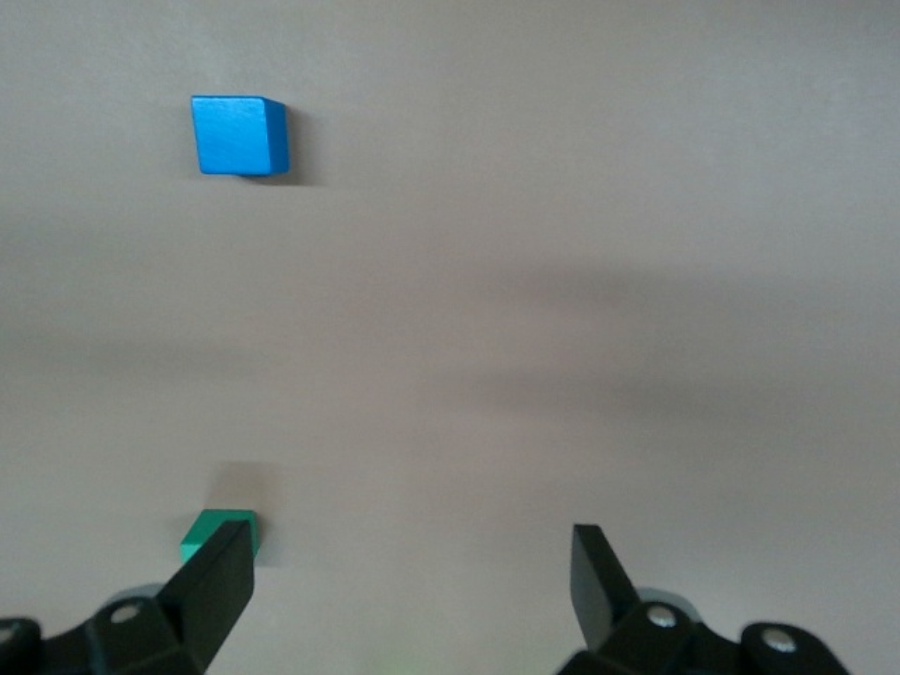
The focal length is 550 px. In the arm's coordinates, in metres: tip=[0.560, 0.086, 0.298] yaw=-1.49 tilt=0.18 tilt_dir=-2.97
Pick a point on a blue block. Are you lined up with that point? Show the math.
Blue block: pixel (239, 130)
Where the gripper would land: (430, 305)
Gap right in the picture ~ -0.124 m
Gap up in the picture ~ 0.134 m
Picture right, in the arm's axes = (cos(yaw), sin(yaw)) = (cos(-1.49), sin(-1.49)) = (0.081, -0.997)
Picture up, in the arm's axes = (-sin(yaw), cos(yaw)) = (0.997, 0.081)
Move = gap right * picture right + gap up * picture up = -0.124 * (0.081, -0.997) + 0.134 * (0.997, 0.081) = (0.124, 0.134) m
Target = tip + move = (0.560, 0.086) + (0.124, 0.134) = (0.684, 0.220) m
Length of the move = sqrt(0.124**2 + 0.134**2) = 0.183 m
Lined up (within 0.02 m)? 0.183 >= 0.02, so no
